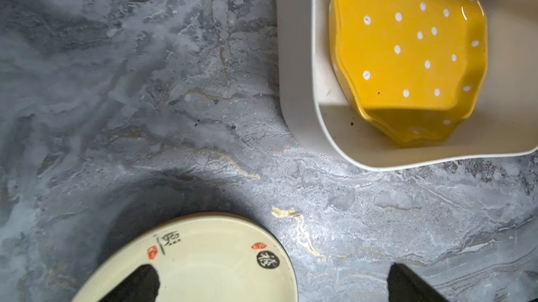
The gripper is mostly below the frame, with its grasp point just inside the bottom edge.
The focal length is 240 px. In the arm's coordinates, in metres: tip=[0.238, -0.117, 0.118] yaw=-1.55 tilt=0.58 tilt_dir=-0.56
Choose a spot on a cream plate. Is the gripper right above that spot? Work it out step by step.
Cream plate: pixel (227, 299)
Spot straight below the gripper: (234, 224)
Offset right in the image ≈ 0.000 m
Offset up in the image ≈ -0.063 m
Image right, in the arm's axes = (cos(yaw), sin(yaw)) = (cos(-1.55), sin(-1.55)) = (0.021, -1.000)
Image up, in the arm's axes = (-sin(yaw), cos(yaw)) = (1.000, 0.021)
Move = offset right × image right + offset up × image up = 0.000 × (0.021, -1.000) + (-0.063) × (1.000, 0.021) = (-0.063, -0.001) m
New position = tip + move = (0.238, -0.117) + (-0.063, -0.001) = (0.175, -0.118) m
Distance to move = √((-0.063)² + (-0.001)²) = 0.063 m
Lined up (within 0.02 m)? 0.063 ≥ 0.02, so no
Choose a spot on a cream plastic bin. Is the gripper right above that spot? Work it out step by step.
Cream plastic bin: pixel (508, 125)
Spot straight below the gripper: (234, 224)
Offset right in the image ≈ 0.278 m
Offset up in the image ≈ 0.066 m
Image right, in the arm's axes = (cos(yaw), sin(yaw)) = (cos(-1.55), sin(-1.55)) = (0.021, -1.000)
Image up, in the arm's axes = (-sin(yaw), cos(yaw)) = (1.000, 0.021)
Move = offset right × image right + offset up × image up = 0.278 × (0.021, -1.000) + 0.066 × (1.000, 0.021) = (0.072, -0.277) m
New position = tip + move = (0.238, -0.117) + (0.072, -0.277) = (0.310, -0.394) m
Distance to move = √(0.072² + (-0.277)²) = 0.286 m
Lined up (within 0.02 m)? 0.286 ≥ 0.02, so no
